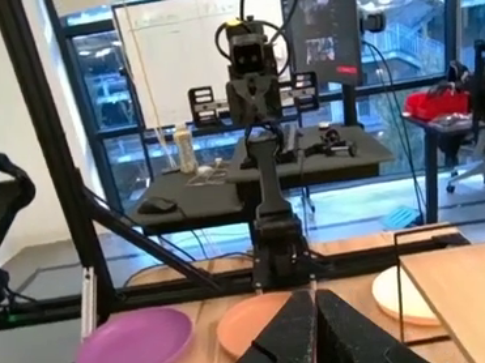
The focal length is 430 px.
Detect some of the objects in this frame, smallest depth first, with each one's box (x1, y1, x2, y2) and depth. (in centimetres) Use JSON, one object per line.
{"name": "cream plate", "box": [373, 266, 441, 326], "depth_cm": 70.3}
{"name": "black desk", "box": [226, 125, 395, 193], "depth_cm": 112.1}
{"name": "black monitor", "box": [289, 0, 362, 86], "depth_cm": 118.4}
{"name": "black desk", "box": [129, 172, 250, 235], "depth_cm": 119.8}
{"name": "red bag", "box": [405, 90, 469, 121], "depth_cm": 248.4}
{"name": "whiteboard", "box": [114, 0, 282, 128], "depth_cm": 295.4}

